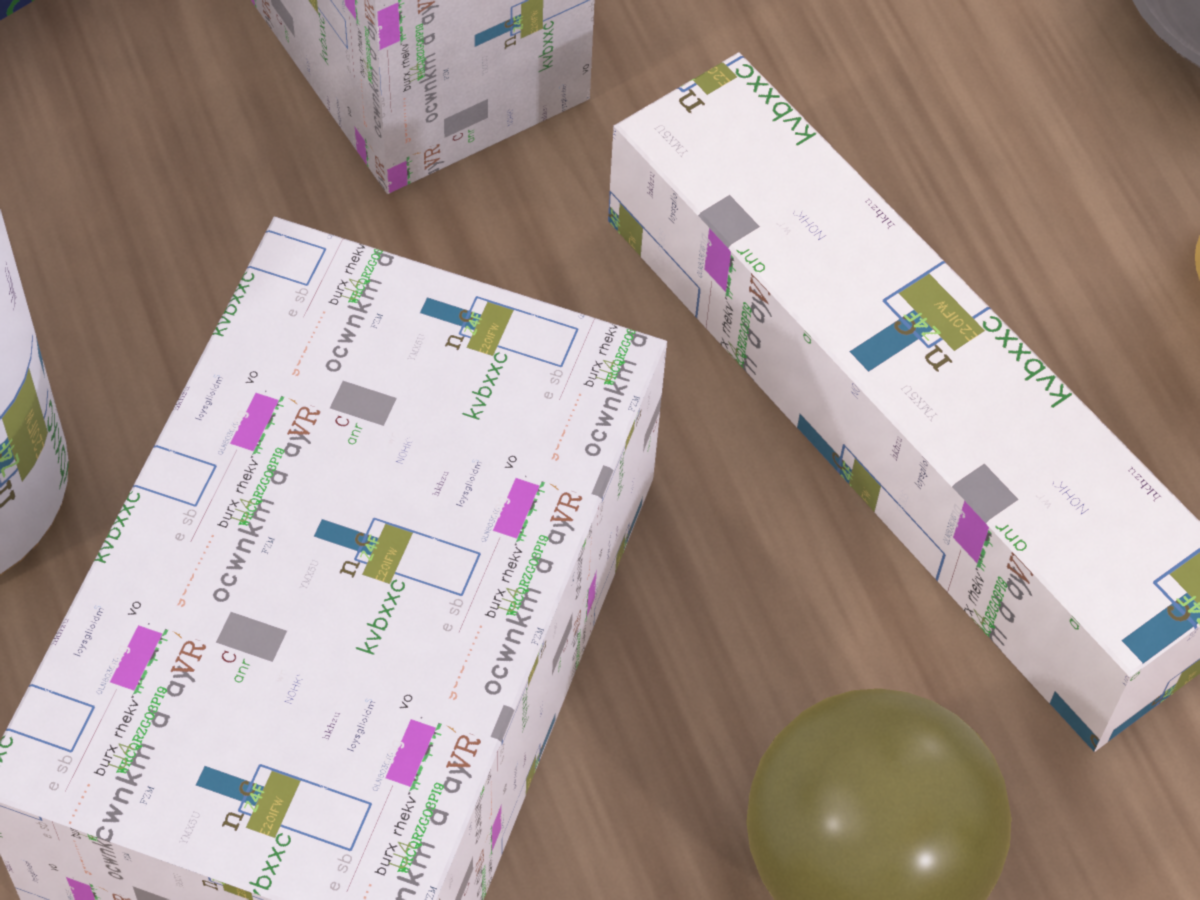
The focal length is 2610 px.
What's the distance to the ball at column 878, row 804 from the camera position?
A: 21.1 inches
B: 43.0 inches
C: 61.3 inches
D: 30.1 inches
A

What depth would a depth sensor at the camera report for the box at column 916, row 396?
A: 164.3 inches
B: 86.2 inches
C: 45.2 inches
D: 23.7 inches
D

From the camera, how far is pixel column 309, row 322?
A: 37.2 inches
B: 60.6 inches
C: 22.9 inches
C

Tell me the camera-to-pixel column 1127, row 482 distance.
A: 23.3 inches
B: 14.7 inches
A

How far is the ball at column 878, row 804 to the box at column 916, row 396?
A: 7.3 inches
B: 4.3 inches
B

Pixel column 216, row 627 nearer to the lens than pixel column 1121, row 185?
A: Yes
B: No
A

